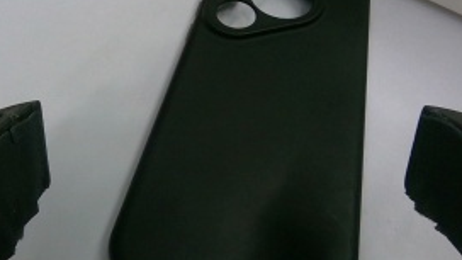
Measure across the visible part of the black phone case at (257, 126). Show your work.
True span ~ 7.6 cm
Endpoints: (157, 122), (362, 131)
Span in the image = sqrt((362 - 157)**2 + (131 - 122)**2) = 205 px
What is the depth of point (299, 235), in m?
0.116
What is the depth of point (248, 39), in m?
0.156
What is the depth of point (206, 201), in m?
0.120
